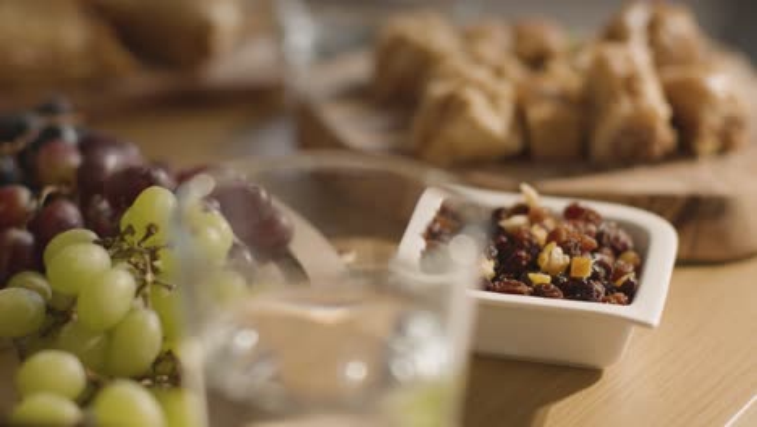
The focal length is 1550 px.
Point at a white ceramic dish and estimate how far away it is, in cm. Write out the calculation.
Location: (563, 314)
Edges: (398, 256), (663, 304)
Apparent size = √((663 - 398)² + (304 - 256)²) = 269 px
Physical size ≈ 9.2 cm
Depth = focal length · physical size / apparent size = 1550 · 9.2 / 269 = 53.0 cm
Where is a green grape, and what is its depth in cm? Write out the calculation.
Location: (52, 374)
Edges: (16, 374), (86, 376)
Apparent size = √((86 - 16)² + (376 - 374)²) = 70 px
Physical size ≈ 2.1 cm
Depth = focal length · physical size / apparent size = 1550 · 2.1 / 70 = 46.5 cm
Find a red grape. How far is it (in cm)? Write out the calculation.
Location: (254, 217)
Edges: (222, 185), (285, 249)
Apparent size = √((285 - 222)² + (249 - 185)²) = 90 px
Physical size ≈ 2.9 cm
Depth = focal length · physical size / apparent size = 1550 · 2.9 / 90 = 49.9 cm
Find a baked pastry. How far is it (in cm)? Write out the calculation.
Location: (628, 107)
Edges: (615, 42), (638, 160)
Apparent size = √((638 - 615)² + (160 - 42)²) = 120 px
Physical size ≈ 5.3 cm
Depth = focal length · physical size / apparent size = 1550 · 5.3 / 120 = 68.5 cm
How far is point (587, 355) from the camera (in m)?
0.531
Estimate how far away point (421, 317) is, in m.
0.426
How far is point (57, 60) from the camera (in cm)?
82.7
